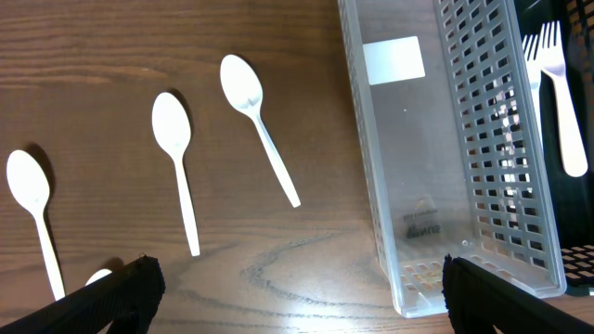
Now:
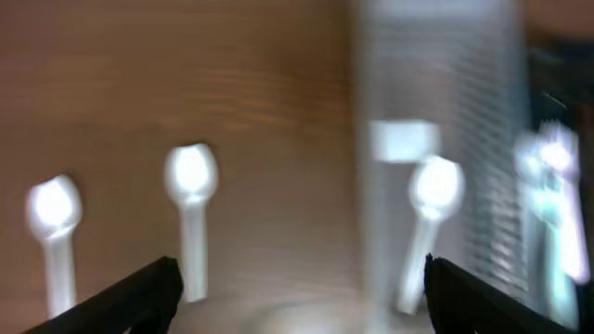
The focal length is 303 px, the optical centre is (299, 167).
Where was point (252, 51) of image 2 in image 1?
out of view
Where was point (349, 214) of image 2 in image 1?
[344, 144]
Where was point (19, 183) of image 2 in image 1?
out of view
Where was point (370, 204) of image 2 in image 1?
[365, 130]
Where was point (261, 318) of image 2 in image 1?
[267, 264]
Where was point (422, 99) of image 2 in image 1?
[405, 13]
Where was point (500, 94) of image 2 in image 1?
out of view
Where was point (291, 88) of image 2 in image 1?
[265, 21]
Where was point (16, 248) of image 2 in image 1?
out of view
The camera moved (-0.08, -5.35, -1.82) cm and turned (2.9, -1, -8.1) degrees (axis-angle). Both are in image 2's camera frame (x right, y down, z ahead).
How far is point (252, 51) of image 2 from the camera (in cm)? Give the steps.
In image 1: out of view, so can't triangulate
Depth ≈ 35.8 cm
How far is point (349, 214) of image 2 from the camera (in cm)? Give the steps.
In image 1: (344, 144)
Lens distortion: small
Without the rotation = (344, 144) rotated by (-2.9, 1, 8.1) degrees = (351, 166)
Shift in y = 166 - 214 = -48 px
Pixels from centre = 166 - 167 = -1 px
Depth = (focal length * move down - pixels from centre * move ahead) / shift = (303 * (-5.35) - (-1) * (-1.82)) / (-48) = (-1621.05 - 1.82) / (-48) = -1622.87 / (-48) = 33.8 cm
